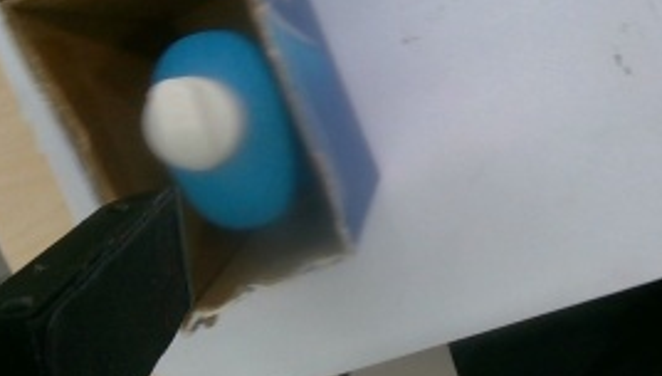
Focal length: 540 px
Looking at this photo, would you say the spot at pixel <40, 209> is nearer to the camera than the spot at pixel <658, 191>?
no
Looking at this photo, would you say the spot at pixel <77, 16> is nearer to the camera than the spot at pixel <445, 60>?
yes
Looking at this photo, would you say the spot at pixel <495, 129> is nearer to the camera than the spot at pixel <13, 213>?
yes
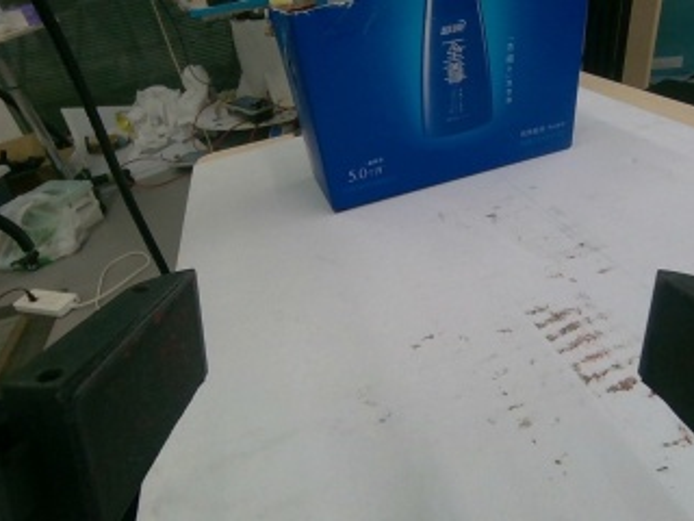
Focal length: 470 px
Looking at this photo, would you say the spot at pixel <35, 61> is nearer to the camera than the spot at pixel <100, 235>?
no
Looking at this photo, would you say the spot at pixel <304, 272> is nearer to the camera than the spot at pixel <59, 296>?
yes
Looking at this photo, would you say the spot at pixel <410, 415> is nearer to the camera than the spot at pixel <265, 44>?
yes
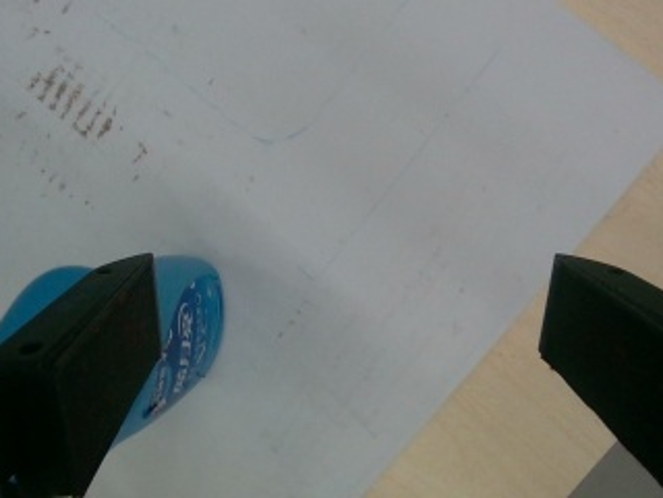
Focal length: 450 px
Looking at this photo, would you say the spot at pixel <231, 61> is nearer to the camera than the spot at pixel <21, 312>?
no
